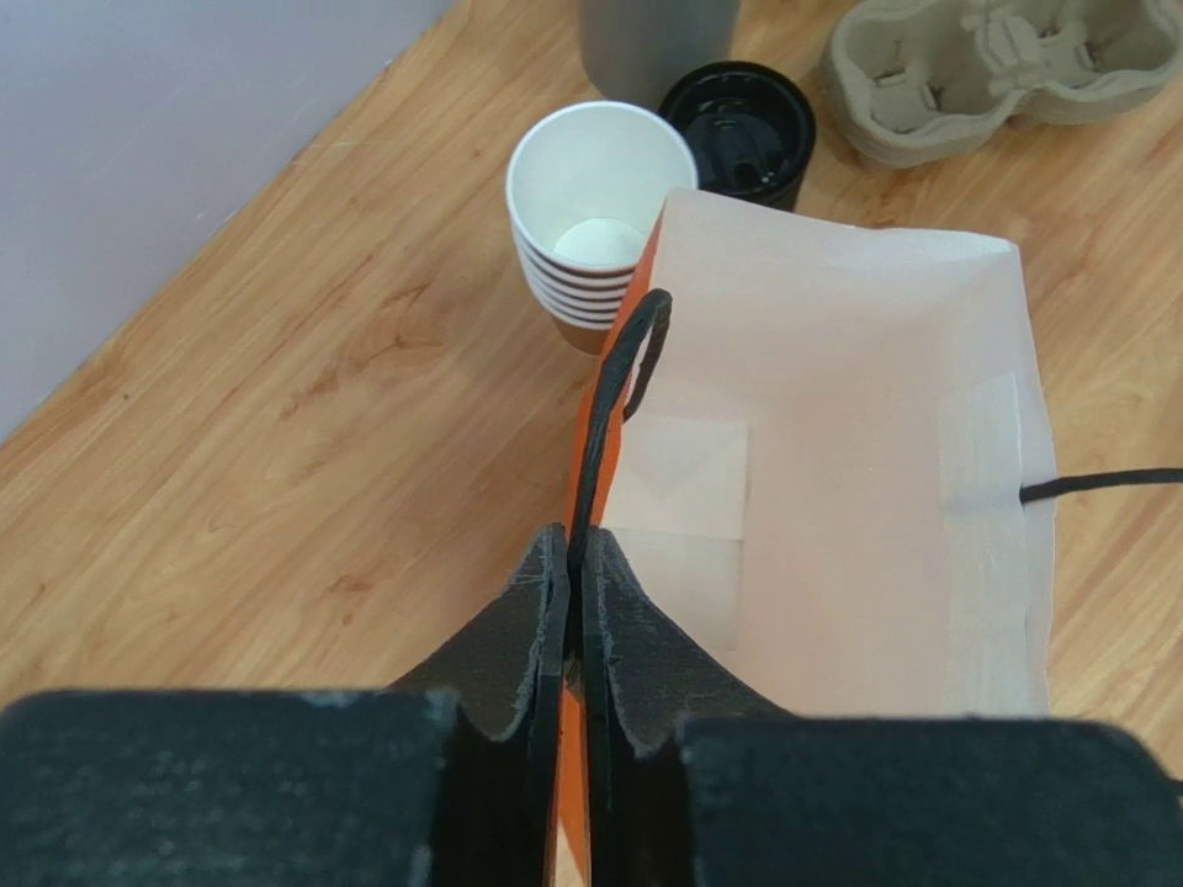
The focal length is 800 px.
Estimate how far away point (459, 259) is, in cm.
53.7
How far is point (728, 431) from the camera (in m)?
0.490
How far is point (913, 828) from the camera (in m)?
0.030
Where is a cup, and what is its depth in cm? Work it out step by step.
Location: (598, 164)
Edge pixels: (531, 289), (641, 109)
Size in pixels = sqrt((641 - 531)**2 + (289 - 109)**2) = 211 px
Real size ~ 10.0 cm
Depth = focal length * real size / size in pixels = 800 * 10.0 / 211 = 37.9 cm
